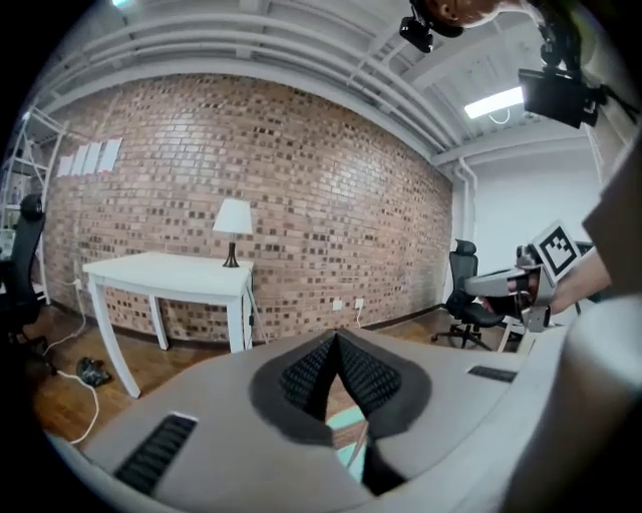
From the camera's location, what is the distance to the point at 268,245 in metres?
1.05

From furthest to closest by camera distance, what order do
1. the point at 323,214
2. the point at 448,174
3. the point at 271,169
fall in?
the point at 448,174 > the point at 323,214 > the point at 271,169

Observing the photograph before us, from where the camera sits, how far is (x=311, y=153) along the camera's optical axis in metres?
1.08

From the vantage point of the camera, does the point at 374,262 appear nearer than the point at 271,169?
No

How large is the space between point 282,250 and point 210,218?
1.830ft

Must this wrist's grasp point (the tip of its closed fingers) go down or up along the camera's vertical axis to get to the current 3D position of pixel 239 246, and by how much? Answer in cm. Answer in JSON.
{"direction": "up", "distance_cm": 11.2}

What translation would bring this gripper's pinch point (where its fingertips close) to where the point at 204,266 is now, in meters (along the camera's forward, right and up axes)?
(0.556, -0.654, -0.003)

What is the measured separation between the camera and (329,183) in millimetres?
1179

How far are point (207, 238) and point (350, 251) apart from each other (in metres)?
1.13

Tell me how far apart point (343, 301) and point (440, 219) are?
1.92 metres

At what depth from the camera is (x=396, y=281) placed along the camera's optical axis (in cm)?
162.2

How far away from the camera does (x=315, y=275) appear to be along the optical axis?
48.07 inches

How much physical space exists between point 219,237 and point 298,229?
57.0 cm

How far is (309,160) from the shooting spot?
1083 millimetres

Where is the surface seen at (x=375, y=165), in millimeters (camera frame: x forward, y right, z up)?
(1340, 484, 896)

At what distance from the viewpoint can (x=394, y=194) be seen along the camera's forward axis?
1.48 m

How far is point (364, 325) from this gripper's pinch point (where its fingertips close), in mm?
1599

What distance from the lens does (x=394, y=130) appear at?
1379 mm

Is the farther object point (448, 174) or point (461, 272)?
point (448, 174)

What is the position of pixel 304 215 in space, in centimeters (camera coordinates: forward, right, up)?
(113.2, -17.3, 30.5)

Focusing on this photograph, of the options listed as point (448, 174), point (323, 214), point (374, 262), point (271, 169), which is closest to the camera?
point (271, 169)

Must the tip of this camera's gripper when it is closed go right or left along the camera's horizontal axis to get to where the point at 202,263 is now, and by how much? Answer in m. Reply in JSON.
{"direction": "left", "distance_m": 0.712}

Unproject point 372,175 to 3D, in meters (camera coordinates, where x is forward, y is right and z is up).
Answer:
(1.339, 0.443, 0.777)

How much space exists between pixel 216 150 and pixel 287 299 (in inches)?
48.43

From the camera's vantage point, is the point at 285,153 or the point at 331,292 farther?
the point at 331,292

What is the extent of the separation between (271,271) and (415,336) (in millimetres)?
1645

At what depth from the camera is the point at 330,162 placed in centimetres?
115.4
